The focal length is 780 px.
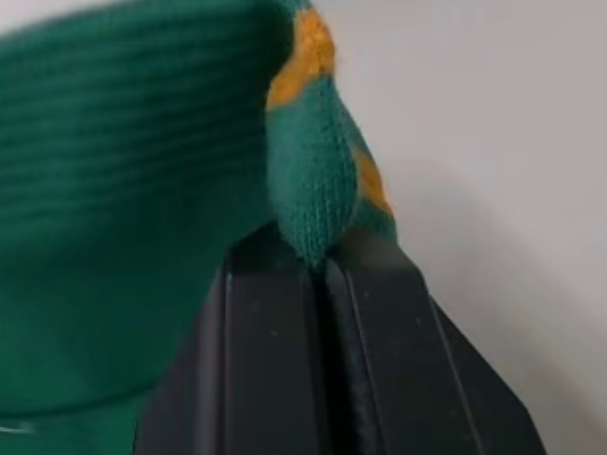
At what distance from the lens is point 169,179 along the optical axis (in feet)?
0.37

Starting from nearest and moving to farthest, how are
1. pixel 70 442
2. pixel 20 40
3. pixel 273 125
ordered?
1. pixel 273 125
2. pixel 20 40
3. pixel 70 442

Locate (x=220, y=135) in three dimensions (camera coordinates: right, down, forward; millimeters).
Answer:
(-12, -13, 108)

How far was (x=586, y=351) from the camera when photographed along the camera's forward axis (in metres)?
0.14

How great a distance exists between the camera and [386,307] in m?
0.07

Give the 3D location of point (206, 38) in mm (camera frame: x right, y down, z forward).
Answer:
(-12, -24, 97)

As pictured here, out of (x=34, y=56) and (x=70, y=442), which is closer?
(x=34, y=56)

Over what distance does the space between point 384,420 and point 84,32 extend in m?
0.07

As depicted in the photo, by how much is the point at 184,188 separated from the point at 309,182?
4.1 centimetres

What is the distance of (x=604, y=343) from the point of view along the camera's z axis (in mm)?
143

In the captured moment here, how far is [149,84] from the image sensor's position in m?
0.10

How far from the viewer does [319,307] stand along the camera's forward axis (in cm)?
7.8

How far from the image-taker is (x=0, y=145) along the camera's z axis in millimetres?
121

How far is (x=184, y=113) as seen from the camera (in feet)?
0.35

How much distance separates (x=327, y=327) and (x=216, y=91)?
0.04 metres

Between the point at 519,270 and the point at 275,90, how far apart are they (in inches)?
3.32

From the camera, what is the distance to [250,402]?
6.3cm

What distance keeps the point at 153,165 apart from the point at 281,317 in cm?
4.9

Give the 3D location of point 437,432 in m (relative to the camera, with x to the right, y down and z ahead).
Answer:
(0.010, 0.016, 0.064)

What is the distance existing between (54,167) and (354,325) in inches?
2.59

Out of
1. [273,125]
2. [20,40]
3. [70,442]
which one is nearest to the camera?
[273,125]

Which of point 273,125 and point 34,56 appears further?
point 34,56

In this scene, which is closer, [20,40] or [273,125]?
[273,125]
